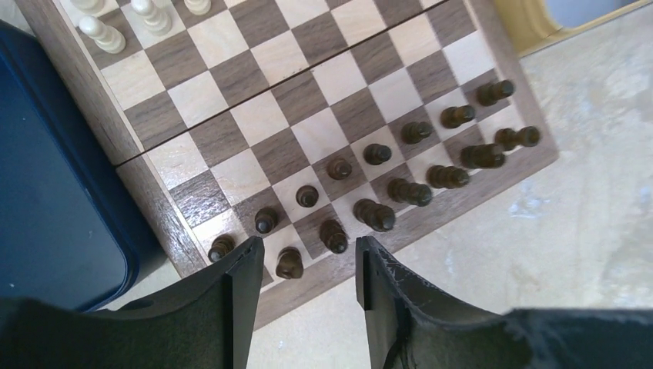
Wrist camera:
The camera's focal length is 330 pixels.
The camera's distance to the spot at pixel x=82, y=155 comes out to 193mm.
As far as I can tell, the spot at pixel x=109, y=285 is 240mm from the camera.
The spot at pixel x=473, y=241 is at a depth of 275mm.
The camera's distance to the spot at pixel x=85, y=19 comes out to 183mm.
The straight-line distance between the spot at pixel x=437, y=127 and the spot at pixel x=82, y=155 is 229mm.
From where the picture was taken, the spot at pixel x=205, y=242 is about 225mm away.
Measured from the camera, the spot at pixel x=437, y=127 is 239mm away.
